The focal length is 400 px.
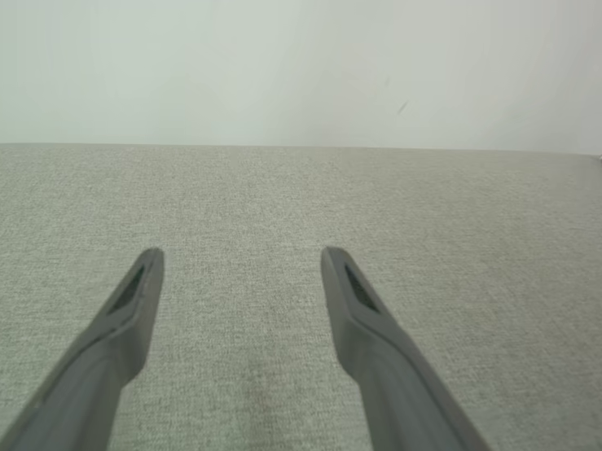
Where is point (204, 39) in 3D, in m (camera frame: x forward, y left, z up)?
(0.434, 0.108, 0.211)

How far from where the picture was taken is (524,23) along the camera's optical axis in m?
0.525

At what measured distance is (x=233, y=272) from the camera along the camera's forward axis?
0.632 ft

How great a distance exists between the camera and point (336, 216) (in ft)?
0.814

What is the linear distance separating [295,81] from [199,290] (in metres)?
0.373

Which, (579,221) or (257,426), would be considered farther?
(579,221)

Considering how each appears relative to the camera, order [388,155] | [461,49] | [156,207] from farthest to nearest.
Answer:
[461,49] → [388,155] → [156,207]

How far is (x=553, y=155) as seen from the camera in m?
0.434

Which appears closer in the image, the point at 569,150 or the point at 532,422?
the point at 532,422

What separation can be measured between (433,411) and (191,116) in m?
0.469

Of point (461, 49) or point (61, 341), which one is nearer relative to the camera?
point (61, 341)

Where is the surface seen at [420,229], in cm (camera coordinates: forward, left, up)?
(25.0, -7.0, -0.2)

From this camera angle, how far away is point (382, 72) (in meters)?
0.511

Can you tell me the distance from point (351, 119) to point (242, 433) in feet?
1.514

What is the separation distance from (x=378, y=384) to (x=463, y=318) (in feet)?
0.442

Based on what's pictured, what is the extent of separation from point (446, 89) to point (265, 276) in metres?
0.455

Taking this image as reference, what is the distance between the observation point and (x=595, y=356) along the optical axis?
189 millimetres

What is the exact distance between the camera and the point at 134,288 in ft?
0.279

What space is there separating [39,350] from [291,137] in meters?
0.428

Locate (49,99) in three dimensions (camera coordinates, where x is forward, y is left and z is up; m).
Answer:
(0.420, 0.292, 0.148)

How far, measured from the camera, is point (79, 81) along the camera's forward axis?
0.419m

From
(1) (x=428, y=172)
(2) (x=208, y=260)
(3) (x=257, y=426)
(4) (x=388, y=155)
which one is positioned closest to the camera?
(3) (x=257, y=426)

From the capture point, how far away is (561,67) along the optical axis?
57.3 centimetres
